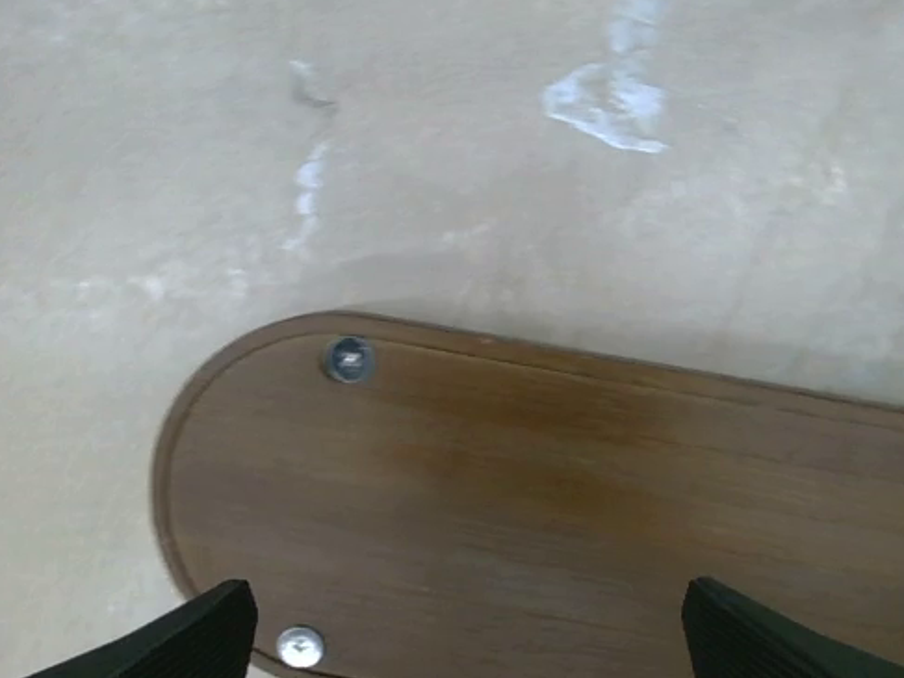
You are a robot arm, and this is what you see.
Query: In 3D, how far are the fingertips from the wooden board at pixel column 470, row 509 (centimeters)? Round it. Answer in JSON.
Result: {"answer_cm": 6}
